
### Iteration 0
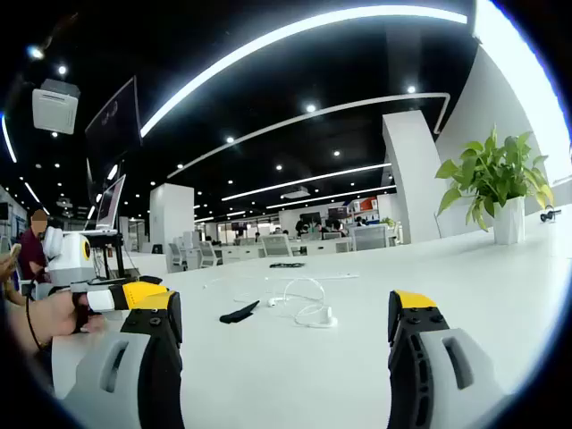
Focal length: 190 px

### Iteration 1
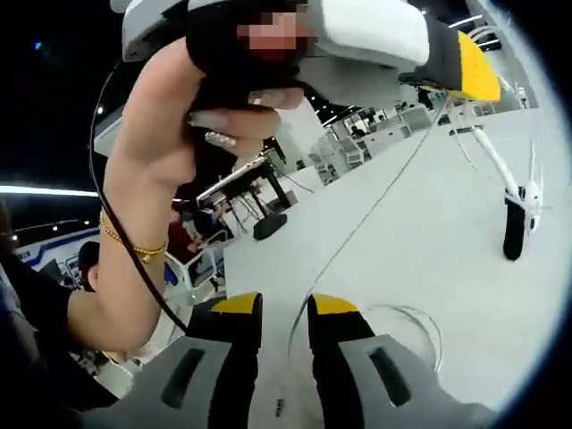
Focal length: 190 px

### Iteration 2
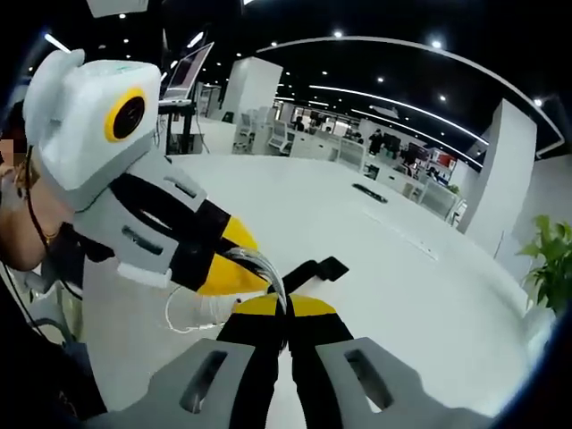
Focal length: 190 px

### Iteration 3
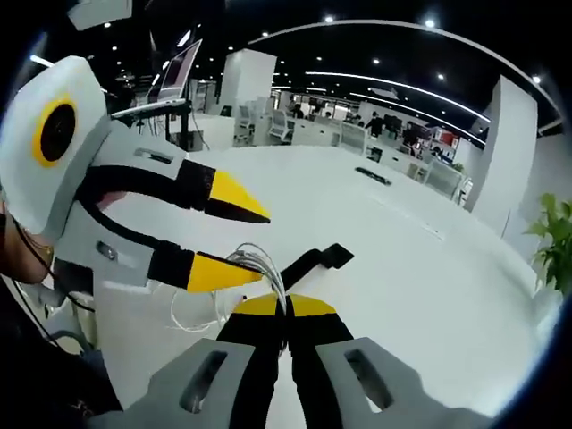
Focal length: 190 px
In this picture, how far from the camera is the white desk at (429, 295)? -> 0.7 feet.
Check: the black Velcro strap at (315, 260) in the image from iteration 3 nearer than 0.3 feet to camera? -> No.
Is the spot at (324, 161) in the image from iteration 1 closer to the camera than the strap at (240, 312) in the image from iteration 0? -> No.
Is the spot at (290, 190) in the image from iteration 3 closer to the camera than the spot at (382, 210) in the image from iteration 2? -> Yes.
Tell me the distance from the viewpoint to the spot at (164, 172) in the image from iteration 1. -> 0.3 feet.
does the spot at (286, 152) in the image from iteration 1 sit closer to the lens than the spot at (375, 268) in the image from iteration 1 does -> No.
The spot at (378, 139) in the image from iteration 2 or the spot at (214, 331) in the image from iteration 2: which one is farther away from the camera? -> The spot at (378, 139) in the image from iteration 2.
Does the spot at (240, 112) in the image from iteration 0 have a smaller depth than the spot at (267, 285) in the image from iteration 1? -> No.
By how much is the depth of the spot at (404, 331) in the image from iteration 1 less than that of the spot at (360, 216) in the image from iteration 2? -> 1.2 feet.
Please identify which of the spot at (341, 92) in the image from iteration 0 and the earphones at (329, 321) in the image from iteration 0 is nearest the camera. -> The earphones at (329, 321) in the image from iteration 0.
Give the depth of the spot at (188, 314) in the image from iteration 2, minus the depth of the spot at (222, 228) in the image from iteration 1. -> -7.0 feet.
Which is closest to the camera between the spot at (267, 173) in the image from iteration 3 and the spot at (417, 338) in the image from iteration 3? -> The spot at (417, 338) in the image from iteration 3.
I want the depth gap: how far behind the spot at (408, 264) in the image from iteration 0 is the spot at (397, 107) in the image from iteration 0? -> 6.0 feet.
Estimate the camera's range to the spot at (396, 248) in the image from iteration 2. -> 1.2 feet.
